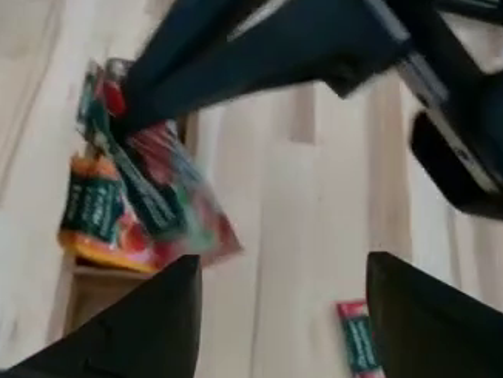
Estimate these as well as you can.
Give the distance from the end effector fingertips to the held sachet seen at (x=159, y=190). I need it in millimetres. Return JSON.
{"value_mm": 50}

